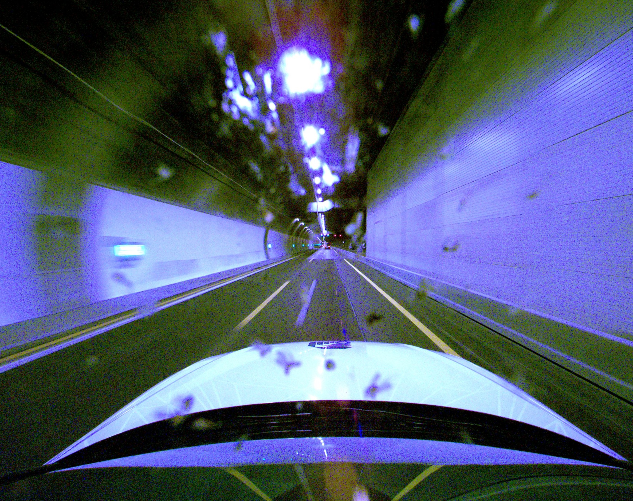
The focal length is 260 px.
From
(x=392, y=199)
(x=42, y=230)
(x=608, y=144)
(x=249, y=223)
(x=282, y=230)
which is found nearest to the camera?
(x=608, y=144)

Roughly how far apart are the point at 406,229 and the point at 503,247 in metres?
6.68

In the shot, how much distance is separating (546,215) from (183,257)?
11.9m

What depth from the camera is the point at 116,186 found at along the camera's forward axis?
7.51 m

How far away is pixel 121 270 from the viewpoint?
7.89m

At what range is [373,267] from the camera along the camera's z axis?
52.6 ft

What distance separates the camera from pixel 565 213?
386 centimetres

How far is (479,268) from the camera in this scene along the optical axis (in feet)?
20.2

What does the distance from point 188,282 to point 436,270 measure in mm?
9277

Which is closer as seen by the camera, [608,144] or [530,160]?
[608,144]

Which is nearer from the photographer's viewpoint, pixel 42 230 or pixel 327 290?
pixel 42 230

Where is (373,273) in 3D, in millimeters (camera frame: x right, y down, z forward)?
(2948, 1132, 13221)

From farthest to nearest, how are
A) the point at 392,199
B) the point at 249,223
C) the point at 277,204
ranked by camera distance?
the point at 277,204 → the point at 249,223 → the point at 392,199

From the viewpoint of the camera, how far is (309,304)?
6.66 meters

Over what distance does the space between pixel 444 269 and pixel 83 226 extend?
1014 cm

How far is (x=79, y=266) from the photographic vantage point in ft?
21.8

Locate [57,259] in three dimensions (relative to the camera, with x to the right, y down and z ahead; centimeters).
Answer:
(-590, 20, 615)

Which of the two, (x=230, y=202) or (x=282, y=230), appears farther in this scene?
(x=282, y=230)

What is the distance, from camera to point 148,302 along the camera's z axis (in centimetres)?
712

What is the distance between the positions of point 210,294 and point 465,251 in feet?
25.1

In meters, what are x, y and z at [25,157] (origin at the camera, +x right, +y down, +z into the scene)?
(-5.68, -1.80, 5.23)

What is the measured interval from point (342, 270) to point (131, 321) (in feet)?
35.2

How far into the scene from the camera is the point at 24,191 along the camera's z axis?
5392 millimetres
